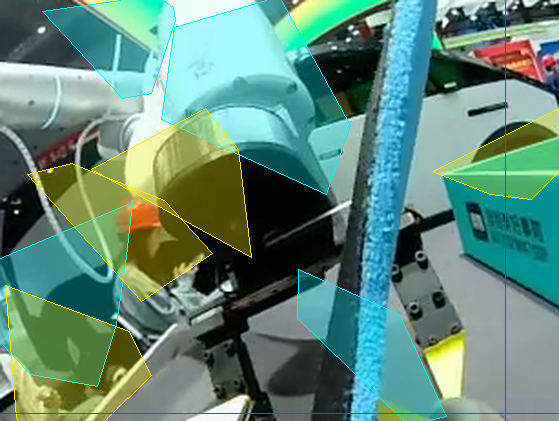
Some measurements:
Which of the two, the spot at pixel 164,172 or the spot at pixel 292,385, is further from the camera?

The spot at pixel 292,385.

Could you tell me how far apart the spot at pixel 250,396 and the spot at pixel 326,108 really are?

About 269.2 cm.

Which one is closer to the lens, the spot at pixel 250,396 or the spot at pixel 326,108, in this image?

The spot at pixel 250,396.

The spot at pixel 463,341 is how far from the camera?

About 14.3 cm.

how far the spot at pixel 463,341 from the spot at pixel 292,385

About 29.1 cm.

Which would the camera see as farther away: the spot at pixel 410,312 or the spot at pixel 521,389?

The spot at pixel 521,389.

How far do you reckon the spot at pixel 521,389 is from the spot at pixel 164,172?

About 28.7 cm.

